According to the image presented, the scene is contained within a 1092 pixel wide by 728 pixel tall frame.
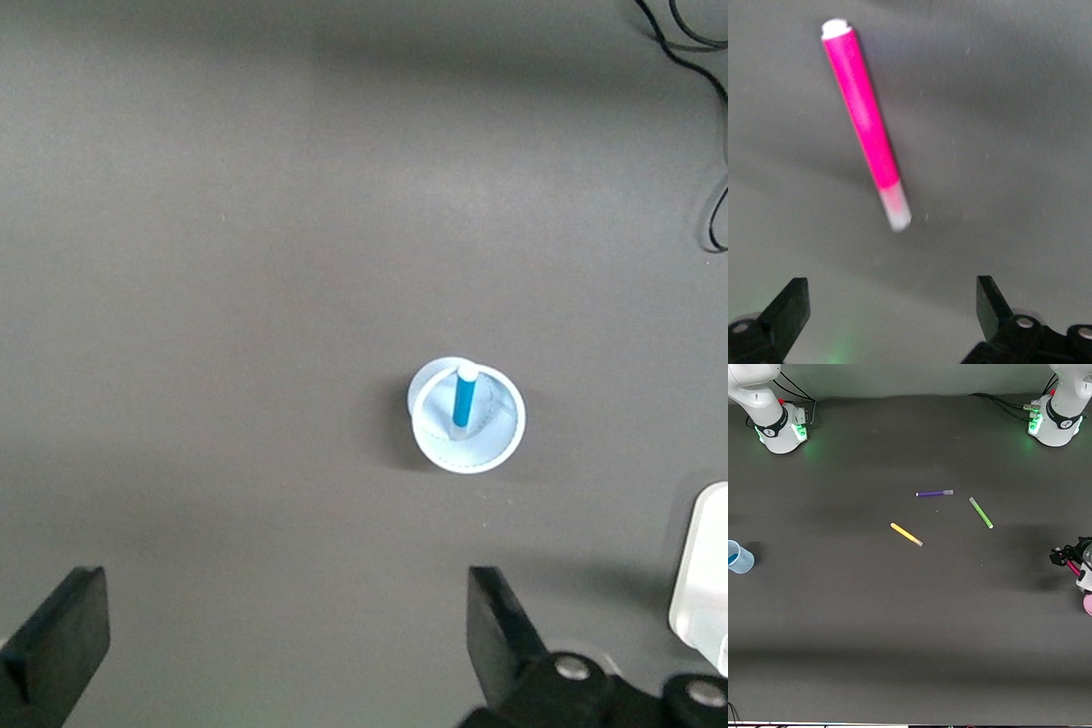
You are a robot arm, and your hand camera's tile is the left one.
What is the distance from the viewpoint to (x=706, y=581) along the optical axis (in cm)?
61.5

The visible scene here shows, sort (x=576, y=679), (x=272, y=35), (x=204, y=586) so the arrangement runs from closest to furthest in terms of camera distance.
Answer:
(x=576, y=679), (x=272, y=35), (x=204, y=586)

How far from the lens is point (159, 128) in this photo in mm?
561

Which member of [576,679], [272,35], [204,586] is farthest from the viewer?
[204,586]

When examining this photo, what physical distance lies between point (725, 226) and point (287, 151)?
0.41 metres

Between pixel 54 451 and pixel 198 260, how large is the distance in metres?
0.24

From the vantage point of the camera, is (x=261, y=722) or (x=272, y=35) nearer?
(x=272, y=35)

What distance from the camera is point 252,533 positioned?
0.61m

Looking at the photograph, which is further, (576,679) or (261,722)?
(261,722)

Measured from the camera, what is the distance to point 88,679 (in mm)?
132

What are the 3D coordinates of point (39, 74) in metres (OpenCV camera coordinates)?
(-0.304, -0.271, 0.551)

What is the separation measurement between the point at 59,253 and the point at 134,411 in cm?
16.8

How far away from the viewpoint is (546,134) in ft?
1.89

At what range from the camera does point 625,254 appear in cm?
59.1

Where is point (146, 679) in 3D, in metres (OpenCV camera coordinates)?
(-0.229, 0.334, 0.626)

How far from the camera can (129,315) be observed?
0.58 m

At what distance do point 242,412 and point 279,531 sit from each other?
127 mm

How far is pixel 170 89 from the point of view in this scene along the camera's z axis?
0.56 m

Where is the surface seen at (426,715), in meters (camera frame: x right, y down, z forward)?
(0.065, 0.368, 0.641)

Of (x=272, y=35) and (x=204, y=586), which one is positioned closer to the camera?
(x=272, y=35)

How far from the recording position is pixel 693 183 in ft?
1.92

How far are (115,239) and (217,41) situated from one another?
8.04 inches

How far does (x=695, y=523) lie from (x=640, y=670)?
164mm
